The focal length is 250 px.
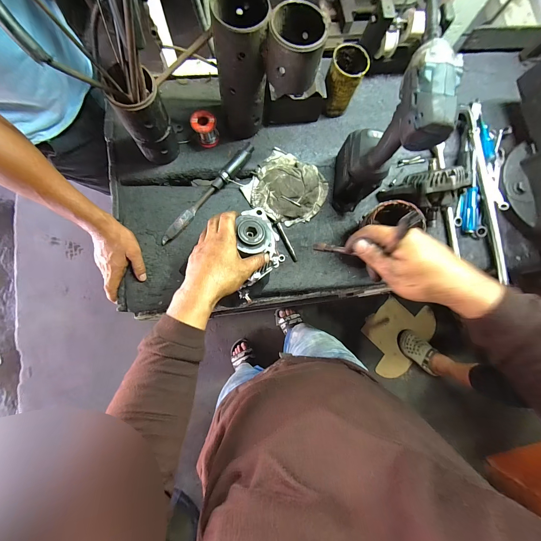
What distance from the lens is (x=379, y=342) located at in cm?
130.2

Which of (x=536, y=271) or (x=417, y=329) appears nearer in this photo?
(x=536, y=271)

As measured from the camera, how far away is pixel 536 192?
21.48 inches

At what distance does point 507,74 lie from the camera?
606mm

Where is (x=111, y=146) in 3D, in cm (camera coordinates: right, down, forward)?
(-34.3, -26.7, 54.1)

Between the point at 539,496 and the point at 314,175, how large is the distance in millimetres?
1609

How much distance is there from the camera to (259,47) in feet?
1.26

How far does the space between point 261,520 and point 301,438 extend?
0.250 feet

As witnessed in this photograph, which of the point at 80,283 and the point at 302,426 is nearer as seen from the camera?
the point at 302,426

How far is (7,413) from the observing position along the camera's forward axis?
1.23 m

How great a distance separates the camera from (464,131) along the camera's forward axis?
580 mm

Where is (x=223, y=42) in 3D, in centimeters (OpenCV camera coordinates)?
(-7.1, -34.0, 37.3)

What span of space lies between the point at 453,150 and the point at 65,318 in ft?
5.26

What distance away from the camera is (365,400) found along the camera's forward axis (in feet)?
0.91

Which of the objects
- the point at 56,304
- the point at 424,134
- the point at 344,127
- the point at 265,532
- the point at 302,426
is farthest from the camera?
the point at 56,304

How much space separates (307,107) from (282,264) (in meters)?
0.34

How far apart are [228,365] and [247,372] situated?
0.68 m

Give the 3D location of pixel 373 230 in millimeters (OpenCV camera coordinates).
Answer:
(127, -50, 308)

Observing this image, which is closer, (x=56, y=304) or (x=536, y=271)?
(x=536, y=271)

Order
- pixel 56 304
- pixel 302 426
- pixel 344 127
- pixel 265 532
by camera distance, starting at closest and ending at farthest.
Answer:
pixel 265 532 < pixel 302 426 < pixel 344 127 < pixel 56 304

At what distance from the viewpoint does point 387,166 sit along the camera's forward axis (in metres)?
0.46

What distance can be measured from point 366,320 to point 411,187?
3.071 feet

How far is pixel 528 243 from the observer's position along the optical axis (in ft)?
1.87
